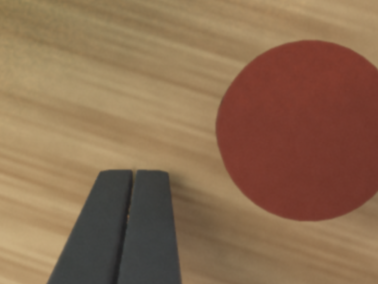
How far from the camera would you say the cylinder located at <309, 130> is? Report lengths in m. Close to 0.088 m.
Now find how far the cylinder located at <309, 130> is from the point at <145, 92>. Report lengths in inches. 1.7 in or so.
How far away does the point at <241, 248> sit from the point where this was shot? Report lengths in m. Estimated at 0.117 m.
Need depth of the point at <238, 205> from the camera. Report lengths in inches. That's 4.6 in.
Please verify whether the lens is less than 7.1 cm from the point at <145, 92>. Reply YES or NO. NO
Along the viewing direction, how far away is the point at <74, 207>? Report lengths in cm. Around 11.8 cm.
